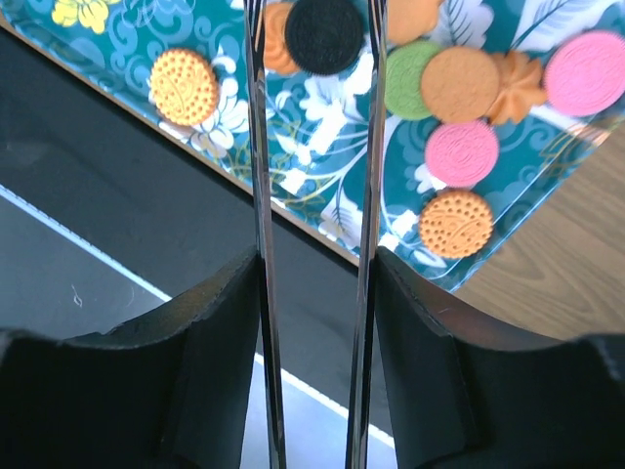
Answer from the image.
Is the surface at (330,117) less than 5.2 inches from the camera? Write 1 for yes and 0 for no.
0
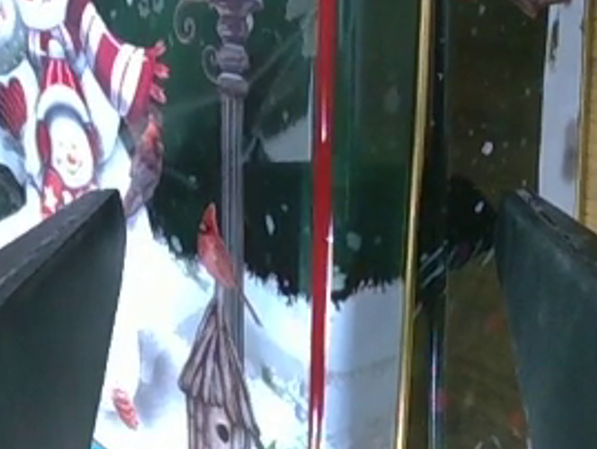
Is the surface at (280,347) less than 3.7 inches from the camera? Write 1 for yes and 0 for no.
0
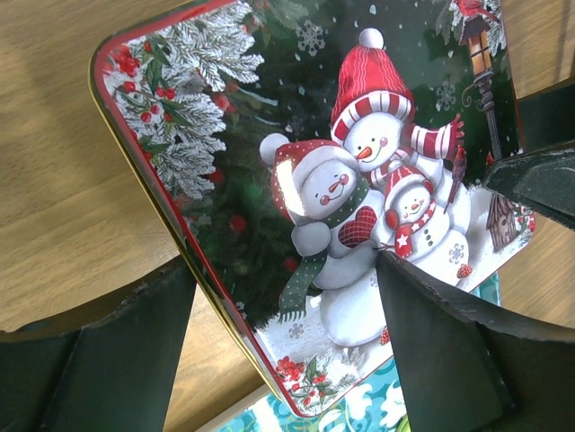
Is the surface at (342,413) less than 20 inches from the camera? Write 1 for yes and 0 for no.
1
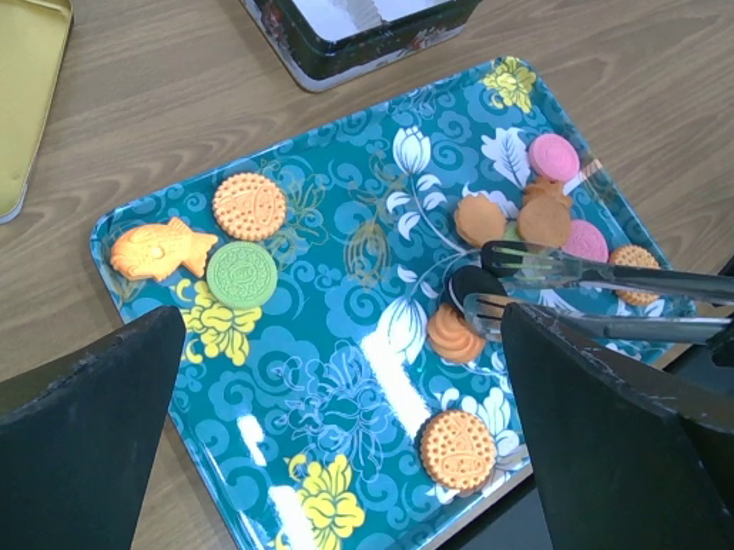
Is the surface at (61,130) less than 30 inches from the camera? Write 1 for yes and 0 for no.
1
